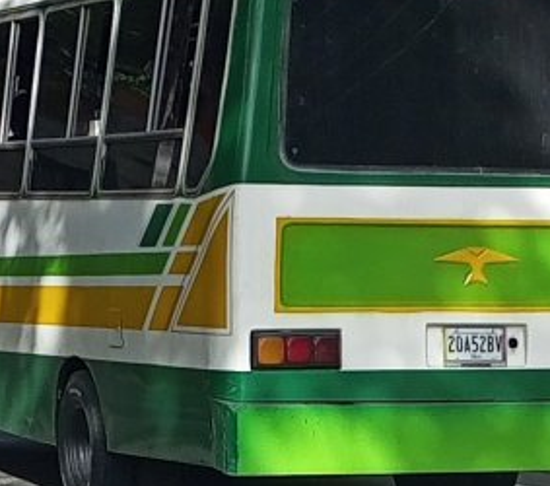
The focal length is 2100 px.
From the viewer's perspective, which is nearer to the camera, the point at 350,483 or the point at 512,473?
the point at 512,473

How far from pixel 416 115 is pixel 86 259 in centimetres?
212

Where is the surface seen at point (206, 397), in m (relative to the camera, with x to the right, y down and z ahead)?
(-0.30, 0.69, 9.40)

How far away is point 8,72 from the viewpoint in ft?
39.6

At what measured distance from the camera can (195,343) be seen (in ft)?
31.3

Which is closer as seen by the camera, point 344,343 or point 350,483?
point 344,343

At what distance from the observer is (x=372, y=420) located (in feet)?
30.5

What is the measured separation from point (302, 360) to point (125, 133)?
5.97 ft

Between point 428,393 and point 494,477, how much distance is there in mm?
1698

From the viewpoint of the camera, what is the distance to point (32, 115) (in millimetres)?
11679

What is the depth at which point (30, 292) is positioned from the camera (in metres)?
11.6

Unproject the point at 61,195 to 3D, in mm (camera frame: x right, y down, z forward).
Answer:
(-1136, -253, 11188)

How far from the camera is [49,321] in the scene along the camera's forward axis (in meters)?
11.4

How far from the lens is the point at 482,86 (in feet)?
31.9

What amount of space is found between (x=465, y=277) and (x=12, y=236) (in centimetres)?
330

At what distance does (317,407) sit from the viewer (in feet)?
30.3

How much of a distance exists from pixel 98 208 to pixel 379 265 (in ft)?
6.24

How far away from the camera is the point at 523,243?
965cm

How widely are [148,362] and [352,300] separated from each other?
1.24 m

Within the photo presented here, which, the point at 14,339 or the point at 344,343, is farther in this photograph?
the point at 14,339

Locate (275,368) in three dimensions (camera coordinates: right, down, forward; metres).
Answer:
(0.00, 0.55, 9.20)
